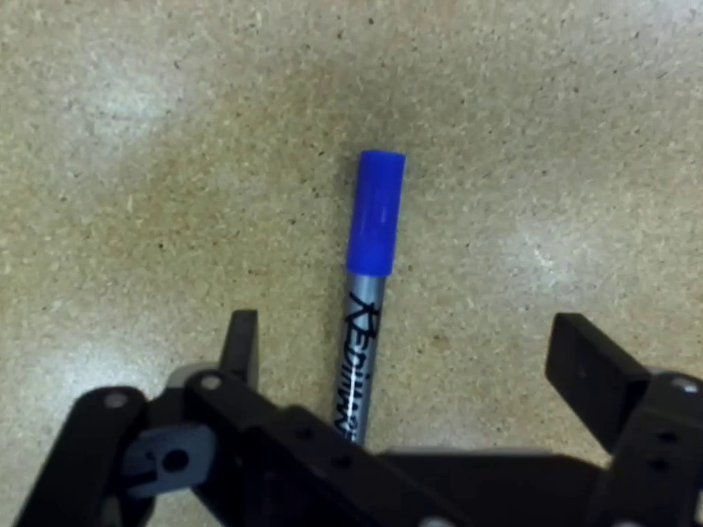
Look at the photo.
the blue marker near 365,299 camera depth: 8.5 inches
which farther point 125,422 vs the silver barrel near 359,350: the silver barrel near 359,350
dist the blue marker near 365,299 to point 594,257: 4.2 inches
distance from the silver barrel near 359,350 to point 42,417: 5.4 inches
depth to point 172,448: 4.3 inches
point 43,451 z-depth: 8.6 inches
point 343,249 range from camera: 8.8 inches
